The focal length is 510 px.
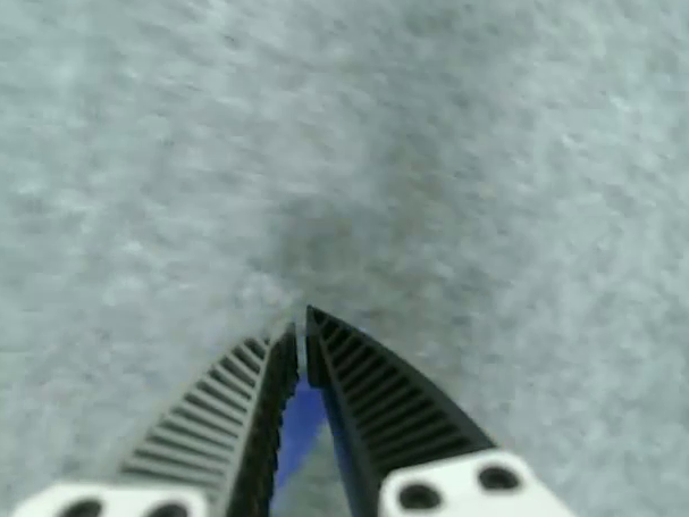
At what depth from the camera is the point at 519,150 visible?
0.15 m

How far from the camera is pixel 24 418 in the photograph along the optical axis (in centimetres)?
12.5

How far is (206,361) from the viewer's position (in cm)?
13.5

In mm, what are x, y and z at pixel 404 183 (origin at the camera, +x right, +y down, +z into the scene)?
(17, -21, 146)

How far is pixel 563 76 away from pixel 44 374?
0.16 metres

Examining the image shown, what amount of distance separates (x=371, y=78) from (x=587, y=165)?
71 millimetres

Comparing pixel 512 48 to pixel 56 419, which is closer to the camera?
pixel 56 419

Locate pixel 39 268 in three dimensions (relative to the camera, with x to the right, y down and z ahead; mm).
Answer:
(-75, 2, 127)

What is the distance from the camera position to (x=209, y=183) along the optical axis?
13.6 cm

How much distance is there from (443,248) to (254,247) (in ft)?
0.18

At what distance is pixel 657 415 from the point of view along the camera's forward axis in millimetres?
165

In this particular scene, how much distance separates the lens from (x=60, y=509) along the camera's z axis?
0.07 metres

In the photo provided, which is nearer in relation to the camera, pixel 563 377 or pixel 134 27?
pixel 134 27

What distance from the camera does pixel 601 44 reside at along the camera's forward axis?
156 millimetres

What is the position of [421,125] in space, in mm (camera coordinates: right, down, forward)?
(22, -38, 146)

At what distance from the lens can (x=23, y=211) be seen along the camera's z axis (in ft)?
0.41

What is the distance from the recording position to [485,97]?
150mm

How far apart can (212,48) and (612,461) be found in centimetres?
16.9

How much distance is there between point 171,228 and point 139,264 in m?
0.01

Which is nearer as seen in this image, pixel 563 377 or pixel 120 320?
pixel 120 320

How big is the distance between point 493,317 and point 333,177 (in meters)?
0.06
